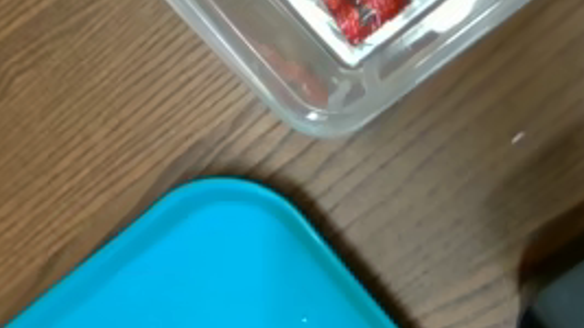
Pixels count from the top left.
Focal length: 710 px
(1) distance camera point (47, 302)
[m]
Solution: 0.360 m
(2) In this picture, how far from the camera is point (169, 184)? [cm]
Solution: 34.8 cm
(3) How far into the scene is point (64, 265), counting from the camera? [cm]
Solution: 36.7 cm
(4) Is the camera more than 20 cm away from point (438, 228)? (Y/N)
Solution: Y
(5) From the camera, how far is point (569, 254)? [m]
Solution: 0.320 m
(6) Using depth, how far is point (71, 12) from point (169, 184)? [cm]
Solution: 9.7 cm
